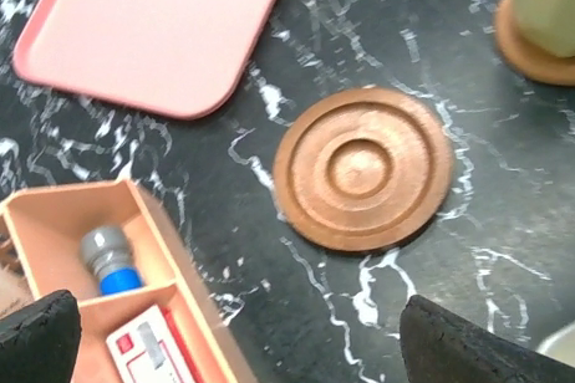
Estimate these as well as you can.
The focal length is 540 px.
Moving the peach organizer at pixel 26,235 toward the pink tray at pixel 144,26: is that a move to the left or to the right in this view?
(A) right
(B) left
(A) right
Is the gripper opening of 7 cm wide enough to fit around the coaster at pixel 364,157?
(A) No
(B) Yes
(A) No
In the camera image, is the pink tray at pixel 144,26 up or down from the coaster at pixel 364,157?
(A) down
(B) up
(B) up
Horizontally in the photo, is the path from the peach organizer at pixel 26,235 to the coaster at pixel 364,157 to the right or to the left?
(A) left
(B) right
(B) right
